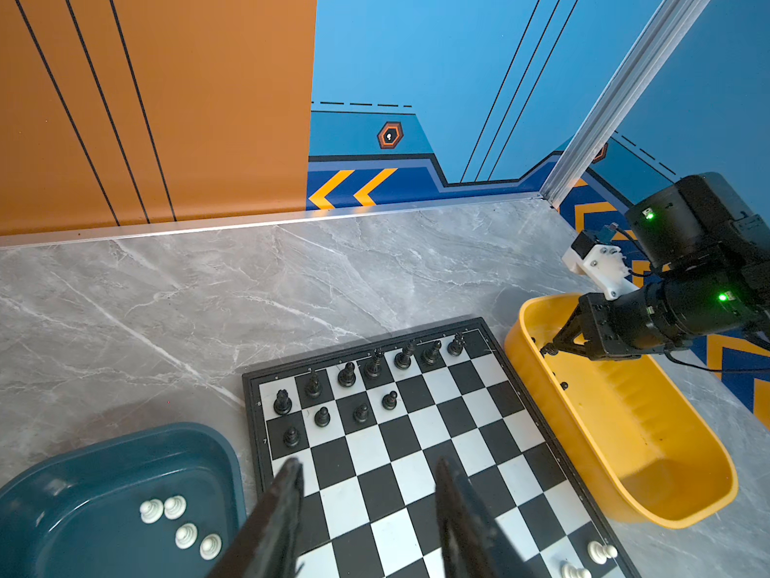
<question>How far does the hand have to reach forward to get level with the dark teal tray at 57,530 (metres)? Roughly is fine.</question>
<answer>0.09</answer>
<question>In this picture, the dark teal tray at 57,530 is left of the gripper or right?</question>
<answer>left</answer>
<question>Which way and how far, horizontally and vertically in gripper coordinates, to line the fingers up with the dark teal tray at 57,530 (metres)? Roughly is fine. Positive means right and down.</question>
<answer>(-0.24, 0.19)</answer>
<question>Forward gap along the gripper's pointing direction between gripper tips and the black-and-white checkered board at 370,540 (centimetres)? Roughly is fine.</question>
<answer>10</answer>
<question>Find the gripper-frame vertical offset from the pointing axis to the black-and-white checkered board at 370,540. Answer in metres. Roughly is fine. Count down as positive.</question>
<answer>0.22</answer>
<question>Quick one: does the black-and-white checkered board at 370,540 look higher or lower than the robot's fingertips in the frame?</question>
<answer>lower</answer>
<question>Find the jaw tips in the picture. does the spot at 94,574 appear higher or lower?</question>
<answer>lower</answer>
